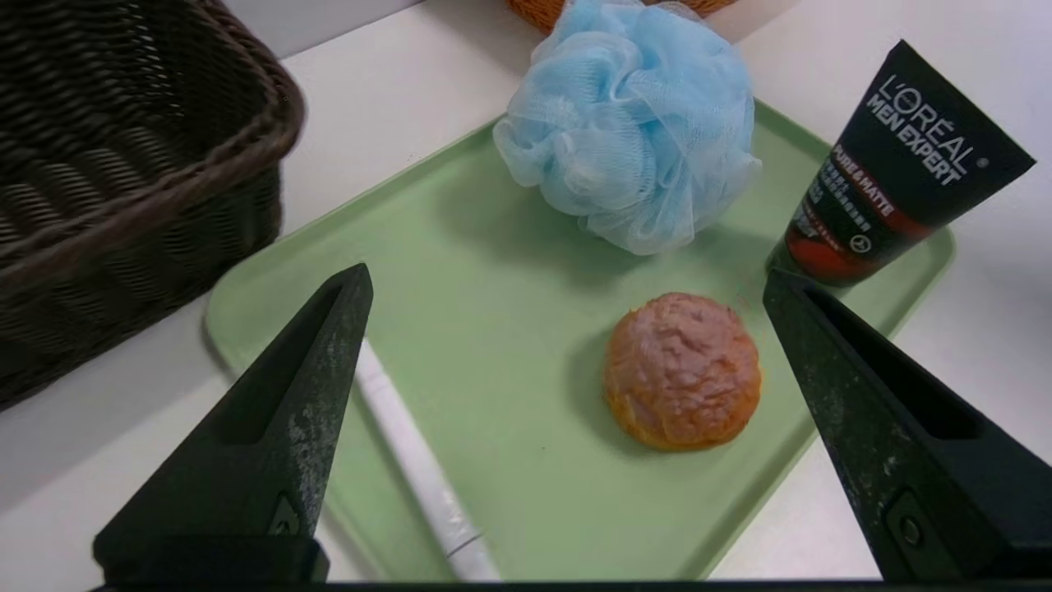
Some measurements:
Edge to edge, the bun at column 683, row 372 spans 6.9 cm.
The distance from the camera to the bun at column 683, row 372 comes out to 22.0 cm.
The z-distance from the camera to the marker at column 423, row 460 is 23.7 cm.
